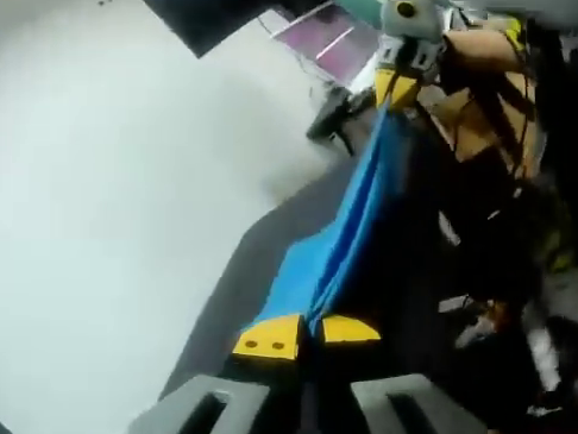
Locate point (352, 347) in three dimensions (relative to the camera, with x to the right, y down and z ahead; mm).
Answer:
(21, 46, 78)

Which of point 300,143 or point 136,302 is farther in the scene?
point 300,143

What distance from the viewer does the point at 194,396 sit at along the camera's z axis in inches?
2.01

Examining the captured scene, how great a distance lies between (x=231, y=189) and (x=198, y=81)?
1.951ft

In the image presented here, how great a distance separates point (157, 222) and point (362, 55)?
794 millimetres

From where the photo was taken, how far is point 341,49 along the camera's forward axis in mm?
530

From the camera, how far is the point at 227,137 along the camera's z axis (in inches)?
41.43

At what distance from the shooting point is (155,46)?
0.942m

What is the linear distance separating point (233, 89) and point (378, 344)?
1339mm

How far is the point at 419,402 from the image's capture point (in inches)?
1.75

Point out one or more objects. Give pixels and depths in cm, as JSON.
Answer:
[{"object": "dark table", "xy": [244, 277], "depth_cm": 61.8}, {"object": "blue cloth", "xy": [347, 227], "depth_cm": 14.7}]

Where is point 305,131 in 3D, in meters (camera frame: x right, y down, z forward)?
(0.090, -0.491, 1.387)

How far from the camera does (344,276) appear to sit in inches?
5.11

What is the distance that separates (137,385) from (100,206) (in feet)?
1.830

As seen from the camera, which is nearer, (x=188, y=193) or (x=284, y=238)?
(x=284, y=238)

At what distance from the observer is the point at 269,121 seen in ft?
4.073

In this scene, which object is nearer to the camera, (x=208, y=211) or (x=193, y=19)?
(x=193, y=19)

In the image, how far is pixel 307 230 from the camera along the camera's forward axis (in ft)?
1.666
